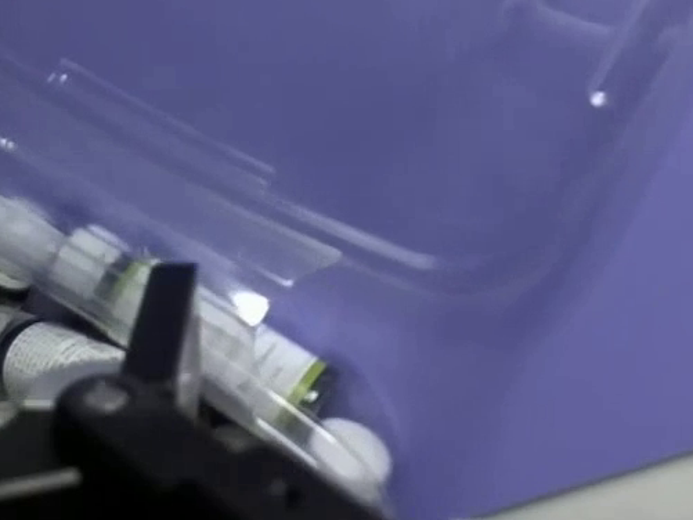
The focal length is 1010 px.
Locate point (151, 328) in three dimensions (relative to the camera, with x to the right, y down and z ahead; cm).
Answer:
(-2.6, 0.9, 13.4)

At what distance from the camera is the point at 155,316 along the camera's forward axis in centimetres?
13.7

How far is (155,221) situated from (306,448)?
0.073m

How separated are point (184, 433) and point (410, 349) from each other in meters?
0.154

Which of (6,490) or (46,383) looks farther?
(46,383)

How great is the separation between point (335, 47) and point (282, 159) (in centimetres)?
3.3

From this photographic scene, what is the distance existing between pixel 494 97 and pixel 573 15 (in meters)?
0.025

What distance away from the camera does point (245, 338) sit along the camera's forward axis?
0.259 metres

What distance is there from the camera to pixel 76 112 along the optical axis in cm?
26.9

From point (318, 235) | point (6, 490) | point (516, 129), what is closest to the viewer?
point (6, 490)

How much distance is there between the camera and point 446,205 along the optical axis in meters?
0.241

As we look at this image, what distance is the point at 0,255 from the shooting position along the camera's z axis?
0.261 meters

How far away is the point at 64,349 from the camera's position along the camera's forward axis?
0.869ft

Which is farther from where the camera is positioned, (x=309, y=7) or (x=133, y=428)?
(x=309, y=7)

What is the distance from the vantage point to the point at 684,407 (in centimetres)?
24.0

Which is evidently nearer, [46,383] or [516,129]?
[516,129]

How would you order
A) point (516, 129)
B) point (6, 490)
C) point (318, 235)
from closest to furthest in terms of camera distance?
1. point (6, 490)
2. point (516, 129)
3. point (318, 235)

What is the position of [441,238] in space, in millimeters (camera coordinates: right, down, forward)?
(23, -5, 244)

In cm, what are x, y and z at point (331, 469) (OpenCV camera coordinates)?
(-0.4, 5.2, 25.7)

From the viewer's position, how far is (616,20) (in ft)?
0.698

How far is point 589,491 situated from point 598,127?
0.093 metres

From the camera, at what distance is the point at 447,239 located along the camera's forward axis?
24.5 cm

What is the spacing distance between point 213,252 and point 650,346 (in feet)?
0.365
